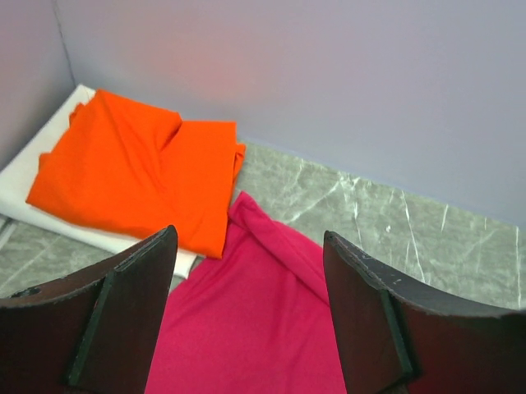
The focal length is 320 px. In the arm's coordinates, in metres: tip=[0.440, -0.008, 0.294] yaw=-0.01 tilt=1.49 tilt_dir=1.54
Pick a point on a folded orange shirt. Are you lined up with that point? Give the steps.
Folded orange shirt: at (140, 172)
Going straight down, the gripper lands at: (195, 345)
Gap right in the image ~ -0.100 m
Gap up in the image ~ 0.190 m
Image right, in the arm's axes = (cos(yaw), sin(yaw)) = (cos(-0.01), sin(-0.01)) = (1.000, -0.010)
Image up, in the arm's axes = (-sin(yaw), cos(yaw)) = (0.010, 1.000)
Move = gap right * image right + gap up * image up = -0.100 * (1.000, -0.010) + 0.190 * (0.010, 1.000) = (-0.098, 0.191) m
Target = tip + move = (0.440, -0.008) + (-0.098, 0.191) = (0.342, 0.183) m
Length of the move = sqrt((-0.098)**2 + 0.191**2) = 0.215 m
Lined up (within 0.02 m)? 0.215 >= 0.02, so no
